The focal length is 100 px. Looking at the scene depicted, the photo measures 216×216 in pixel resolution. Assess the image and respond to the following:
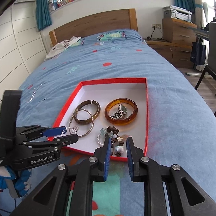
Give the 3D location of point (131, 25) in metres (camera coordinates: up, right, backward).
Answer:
(1.338, 0.328, -1.226)

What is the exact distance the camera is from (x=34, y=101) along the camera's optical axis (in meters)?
0.385

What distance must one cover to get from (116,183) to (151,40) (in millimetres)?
1674

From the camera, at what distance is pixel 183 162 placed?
0.120 m

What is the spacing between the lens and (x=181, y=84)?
268 millimetres

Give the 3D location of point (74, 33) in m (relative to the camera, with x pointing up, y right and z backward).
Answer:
(1.313, -0.627, -1.378)

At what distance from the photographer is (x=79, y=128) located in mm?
237

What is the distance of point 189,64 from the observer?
3.913ft

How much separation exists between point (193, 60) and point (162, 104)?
144.8 cm

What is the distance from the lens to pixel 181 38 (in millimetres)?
954

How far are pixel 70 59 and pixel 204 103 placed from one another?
2.869ft

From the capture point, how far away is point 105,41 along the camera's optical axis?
104.7 cm

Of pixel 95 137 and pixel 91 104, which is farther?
pixel 91 104

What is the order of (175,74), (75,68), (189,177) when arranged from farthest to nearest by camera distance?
(75,68) → (175,74) → (189,177)

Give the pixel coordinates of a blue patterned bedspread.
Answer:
(99, 63)

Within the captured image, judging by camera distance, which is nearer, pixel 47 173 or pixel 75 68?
pixel 47 173

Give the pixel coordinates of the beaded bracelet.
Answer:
(114, 138)

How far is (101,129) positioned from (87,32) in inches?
70.87

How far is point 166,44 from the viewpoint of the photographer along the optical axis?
3.610ft
